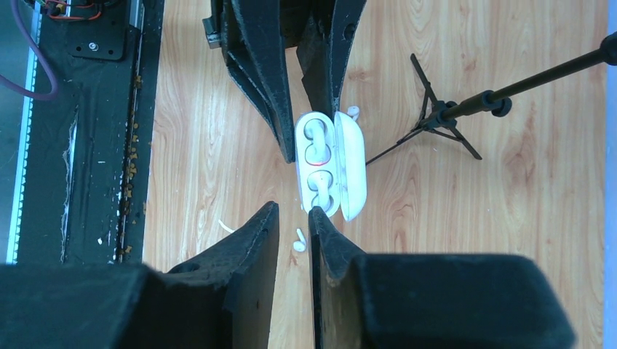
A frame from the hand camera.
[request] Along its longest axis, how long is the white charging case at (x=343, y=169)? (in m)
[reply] That's around 0.058 m.
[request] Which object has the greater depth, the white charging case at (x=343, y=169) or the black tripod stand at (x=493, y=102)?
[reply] The black tripod stand is the more distant one.
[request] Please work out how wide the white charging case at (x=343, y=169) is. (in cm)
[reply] Maybe 4.0 cm.
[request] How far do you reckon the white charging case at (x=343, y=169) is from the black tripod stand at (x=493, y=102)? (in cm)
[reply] They're about 22.5 cm apart.
